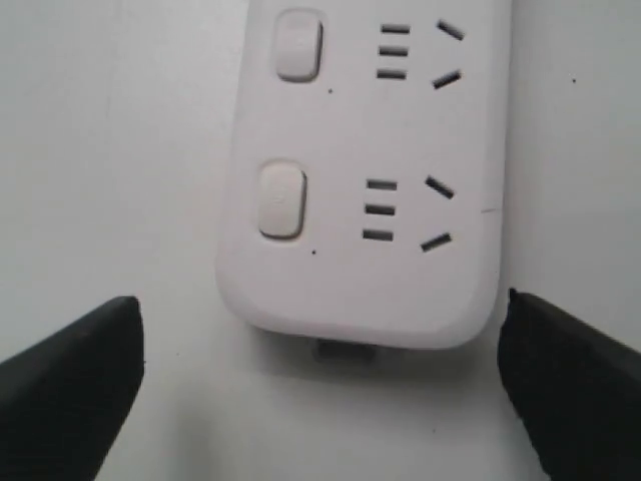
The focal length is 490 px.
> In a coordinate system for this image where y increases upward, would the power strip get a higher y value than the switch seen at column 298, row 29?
no
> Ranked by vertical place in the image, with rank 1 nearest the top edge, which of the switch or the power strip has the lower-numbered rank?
the switch
